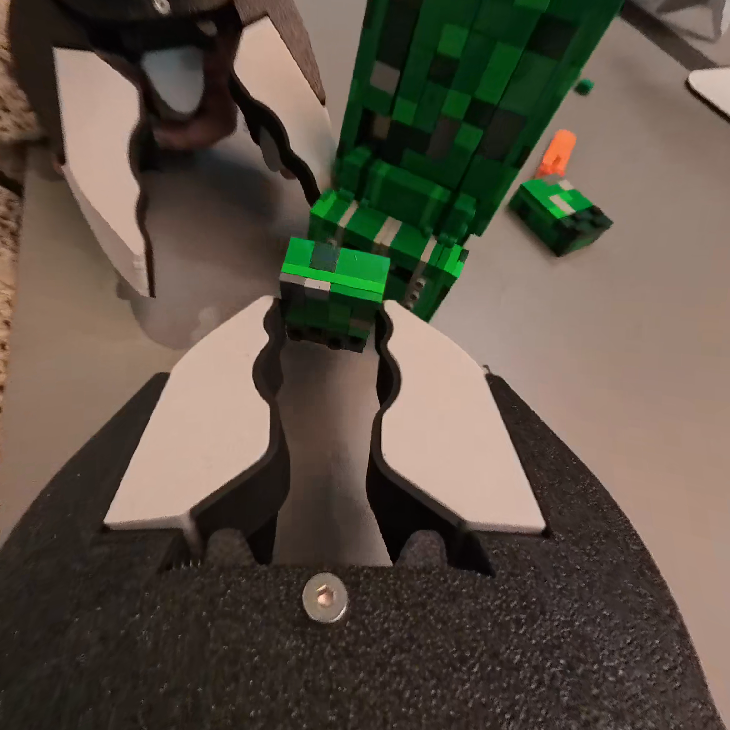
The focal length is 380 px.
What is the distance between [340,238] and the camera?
15.6 cm

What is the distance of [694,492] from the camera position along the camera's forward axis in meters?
0.186

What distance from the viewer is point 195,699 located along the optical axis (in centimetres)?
4.3

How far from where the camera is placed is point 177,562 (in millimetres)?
61

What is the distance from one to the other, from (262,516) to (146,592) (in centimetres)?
2.6

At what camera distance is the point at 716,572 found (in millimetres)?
173

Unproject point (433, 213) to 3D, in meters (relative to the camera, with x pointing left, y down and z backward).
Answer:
(-0.025, -0.060, -0.148)

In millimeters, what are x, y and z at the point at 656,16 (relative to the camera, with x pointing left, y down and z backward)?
(-326, -398, -436)

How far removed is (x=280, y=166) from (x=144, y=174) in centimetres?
8.4

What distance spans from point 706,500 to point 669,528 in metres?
0.025

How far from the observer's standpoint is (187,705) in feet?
0.139

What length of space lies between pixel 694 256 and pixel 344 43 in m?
0.306

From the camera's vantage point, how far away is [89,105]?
12.4 centimetres

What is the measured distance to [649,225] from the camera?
0.264 metres

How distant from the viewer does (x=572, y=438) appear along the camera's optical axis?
18.5 cm

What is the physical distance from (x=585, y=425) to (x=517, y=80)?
146mm

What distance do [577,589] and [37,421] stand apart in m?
0.177

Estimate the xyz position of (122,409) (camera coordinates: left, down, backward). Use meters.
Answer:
(0.052, 0.009, -0.078)
